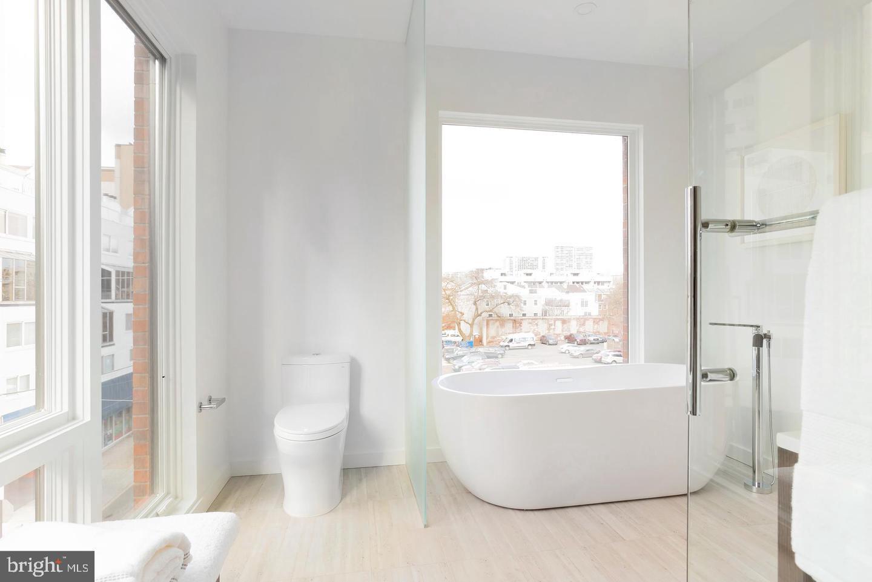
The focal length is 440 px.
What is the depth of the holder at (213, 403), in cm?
219.4
